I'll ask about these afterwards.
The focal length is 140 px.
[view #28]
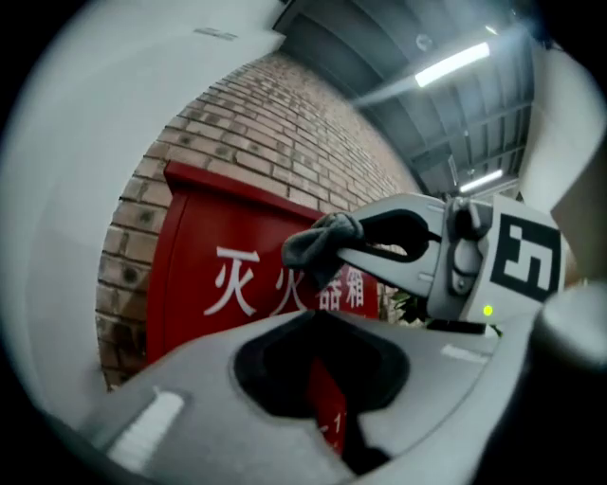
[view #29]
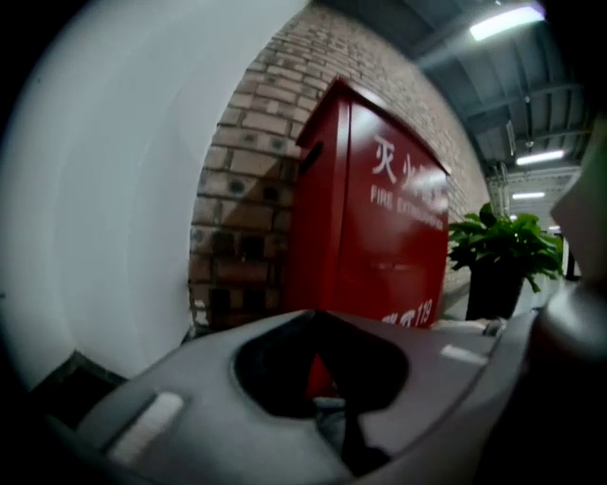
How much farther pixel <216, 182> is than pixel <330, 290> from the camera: 12 cm.
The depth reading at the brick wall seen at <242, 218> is 29 cm.
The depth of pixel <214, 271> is 27 cm.
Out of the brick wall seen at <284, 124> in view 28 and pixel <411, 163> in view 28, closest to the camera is the brick wall seen at <284, 124> in view 28.
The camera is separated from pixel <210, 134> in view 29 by 24 cm.
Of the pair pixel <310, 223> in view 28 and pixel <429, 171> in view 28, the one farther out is pixel <429, 171> in view 28.
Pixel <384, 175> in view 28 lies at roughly 109 cm from the camera.
